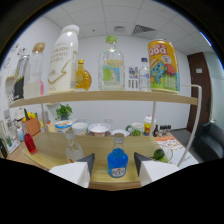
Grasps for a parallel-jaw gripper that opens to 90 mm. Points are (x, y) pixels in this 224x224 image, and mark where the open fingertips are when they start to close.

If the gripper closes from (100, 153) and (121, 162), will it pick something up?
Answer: No

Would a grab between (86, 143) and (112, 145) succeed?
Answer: No

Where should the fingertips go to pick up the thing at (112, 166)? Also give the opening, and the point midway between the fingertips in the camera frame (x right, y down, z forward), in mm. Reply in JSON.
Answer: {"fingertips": [[103, 150], [132, 151]], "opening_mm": 51, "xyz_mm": [11, 67, 141]}

